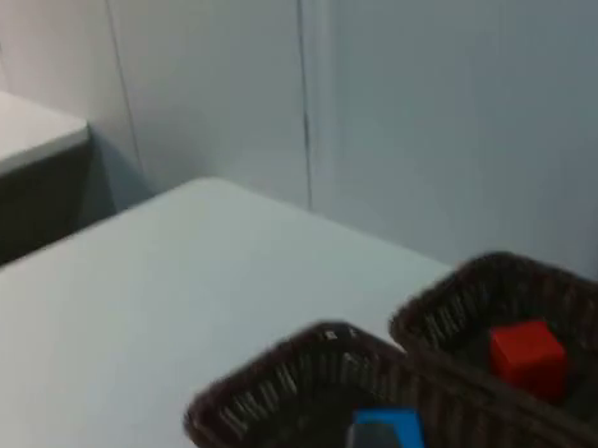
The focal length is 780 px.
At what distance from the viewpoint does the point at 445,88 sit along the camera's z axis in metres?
0.825

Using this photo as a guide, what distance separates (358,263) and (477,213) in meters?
0.158

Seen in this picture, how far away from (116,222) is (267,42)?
0.322m

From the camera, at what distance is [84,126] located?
4.535 ft

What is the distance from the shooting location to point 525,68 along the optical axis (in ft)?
2.467

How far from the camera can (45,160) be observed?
1.403 metres

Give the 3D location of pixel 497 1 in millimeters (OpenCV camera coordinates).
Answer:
(187, -209, 745)

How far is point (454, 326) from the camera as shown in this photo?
765 mm

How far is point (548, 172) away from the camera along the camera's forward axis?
2.559ft

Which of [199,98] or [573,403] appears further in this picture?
[199,98]

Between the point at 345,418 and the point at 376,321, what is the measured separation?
0.549 ft

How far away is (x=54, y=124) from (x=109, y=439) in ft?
2.712

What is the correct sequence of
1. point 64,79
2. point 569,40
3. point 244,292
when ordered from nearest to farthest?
point 569,40
point 244,292
point 64,79

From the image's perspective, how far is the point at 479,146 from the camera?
82.3 cm

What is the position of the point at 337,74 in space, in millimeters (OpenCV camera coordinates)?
(46, -175, 923)

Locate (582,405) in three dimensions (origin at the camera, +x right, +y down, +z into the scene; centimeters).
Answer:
(24.9, 16.0, 67.9)

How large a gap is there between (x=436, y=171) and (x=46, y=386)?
0.473 m

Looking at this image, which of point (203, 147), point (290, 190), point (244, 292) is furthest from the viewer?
point (203, 147)

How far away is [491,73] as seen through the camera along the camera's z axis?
78.0 centimetres

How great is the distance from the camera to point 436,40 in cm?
80.9

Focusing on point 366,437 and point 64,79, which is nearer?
point 366,437

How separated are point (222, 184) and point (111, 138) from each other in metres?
0.289
